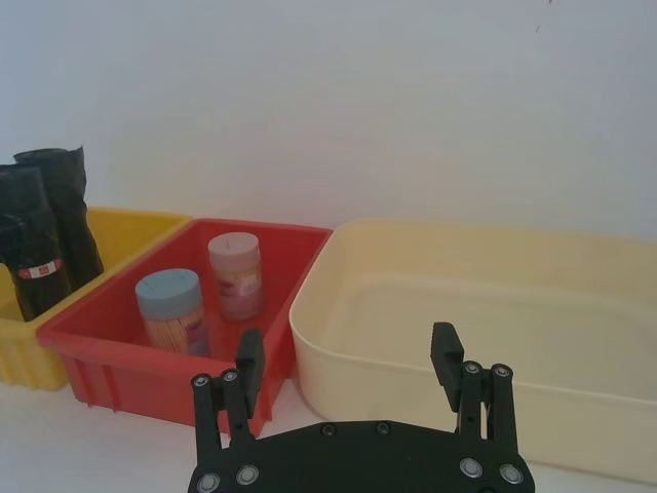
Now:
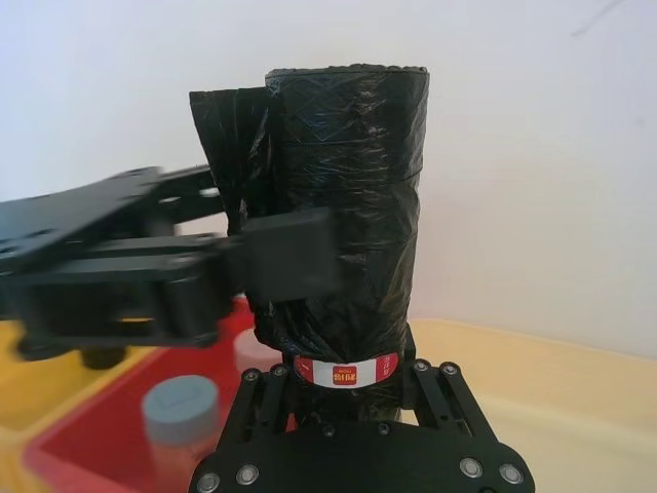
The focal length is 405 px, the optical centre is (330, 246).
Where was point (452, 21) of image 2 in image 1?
out of view
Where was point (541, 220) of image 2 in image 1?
[445, 122]
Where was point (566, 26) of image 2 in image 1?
out of view
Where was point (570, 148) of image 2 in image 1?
[462, 54]
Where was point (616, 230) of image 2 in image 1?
[503, 124]
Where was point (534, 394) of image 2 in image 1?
[449, 270]
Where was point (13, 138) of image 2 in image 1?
out of view
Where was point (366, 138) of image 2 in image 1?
moved
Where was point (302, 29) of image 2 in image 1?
out of view
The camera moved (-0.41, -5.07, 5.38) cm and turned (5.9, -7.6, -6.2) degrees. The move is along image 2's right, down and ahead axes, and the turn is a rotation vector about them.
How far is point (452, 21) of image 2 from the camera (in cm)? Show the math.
Match in image 1: out of view, so can't triangulate
Depth ~ 37.0 cm
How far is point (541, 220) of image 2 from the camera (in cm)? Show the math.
Match in image 1: (445, 122)
Lens distortion: small
Without the rotation = (445, 122) rotated by (-5.9, 7.6, 6.2) degrees = (513, 178)
Disparity in y = 178 - 220 = -42 px
Pixels from centre = 178 - 246 = -68 px
Depth = (focal length * move down - pixels from centre * move ahead) / disparity = (405 * (-5.07) - (-68) * 5.38) / (-42) = (-2053.35 - (-365.84)) / (-42) = -1687.51 / (-42) = 40.2 cm
